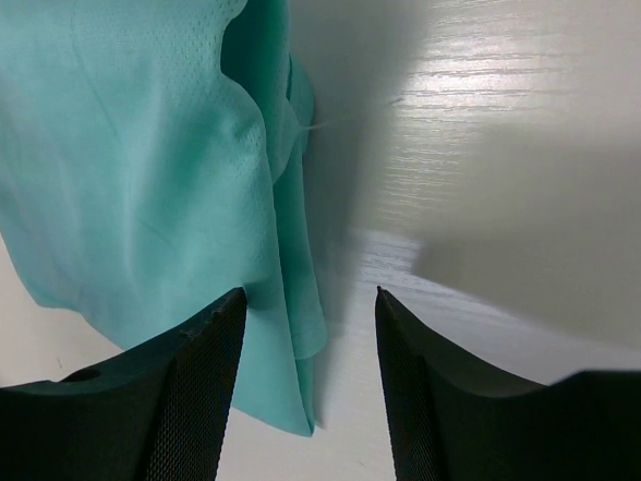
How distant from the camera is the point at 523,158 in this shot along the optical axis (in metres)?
0.12

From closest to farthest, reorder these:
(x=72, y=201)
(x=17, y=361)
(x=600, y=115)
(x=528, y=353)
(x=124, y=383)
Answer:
(x=124, y=383) < (x=600, y=115) < (x=528, y=353) < (x=72, y=201) < (x=17, y=361)

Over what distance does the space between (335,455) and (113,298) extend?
140 millimetres

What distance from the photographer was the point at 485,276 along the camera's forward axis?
14.3 centimetres

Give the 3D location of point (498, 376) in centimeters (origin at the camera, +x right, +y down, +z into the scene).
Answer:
(3.2, 2.5, 7.6)

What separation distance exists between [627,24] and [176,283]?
168 millimetres

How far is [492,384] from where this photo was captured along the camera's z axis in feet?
0.23

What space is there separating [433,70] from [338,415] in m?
0.16

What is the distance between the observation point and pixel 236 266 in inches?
5.78

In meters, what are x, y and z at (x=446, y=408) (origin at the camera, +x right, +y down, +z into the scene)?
(0.018, 0.024, 0.062)

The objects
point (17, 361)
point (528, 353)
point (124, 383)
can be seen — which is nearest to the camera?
point (124, 383)

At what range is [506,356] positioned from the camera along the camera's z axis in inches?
5.85

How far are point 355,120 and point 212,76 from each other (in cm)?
5.9

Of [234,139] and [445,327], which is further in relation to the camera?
[445,327]

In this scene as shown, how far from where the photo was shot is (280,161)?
134 millimetres

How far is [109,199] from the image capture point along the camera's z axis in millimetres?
176

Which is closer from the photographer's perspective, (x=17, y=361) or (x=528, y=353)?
(x=528, y=353)

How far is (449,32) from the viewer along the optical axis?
12.4cm

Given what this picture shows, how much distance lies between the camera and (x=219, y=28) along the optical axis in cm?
9.9

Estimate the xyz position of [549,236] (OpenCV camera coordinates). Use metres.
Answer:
(0.070, -0.001, 0.128)

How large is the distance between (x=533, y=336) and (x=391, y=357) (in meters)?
0.06

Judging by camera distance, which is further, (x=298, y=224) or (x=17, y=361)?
(x=17, y=361)

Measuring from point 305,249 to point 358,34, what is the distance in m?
0.08
